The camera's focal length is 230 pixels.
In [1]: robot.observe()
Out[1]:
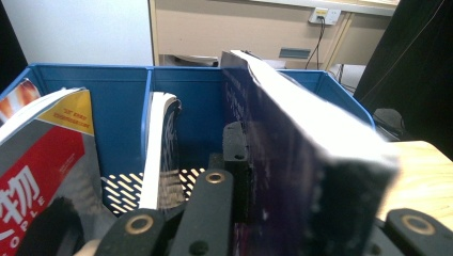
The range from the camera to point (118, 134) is 0.22 meters.
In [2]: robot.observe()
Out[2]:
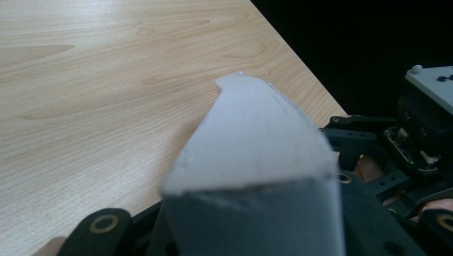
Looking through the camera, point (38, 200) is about 0.14 meters away.
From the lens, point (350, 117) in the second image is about 0.22 meters away.
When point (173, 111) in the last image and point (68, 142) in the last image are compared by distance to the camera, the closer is point (68, 142) in the last image.
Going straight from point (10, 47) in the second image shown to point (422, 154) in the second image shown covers 0.31 meters.
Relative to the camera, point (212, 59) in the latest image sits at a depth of 0.27 meters.
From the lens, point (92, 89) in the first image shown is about 0.19 meters away.
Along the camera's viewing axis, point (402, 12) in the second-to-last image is 1.20 meters out.
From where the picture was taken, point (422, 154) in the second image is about 0.17 meters away.
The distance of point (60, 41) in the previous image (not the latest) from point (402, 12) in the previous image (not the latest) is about 1.81 meters.
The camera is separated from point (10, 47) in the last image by 0.17 meters.
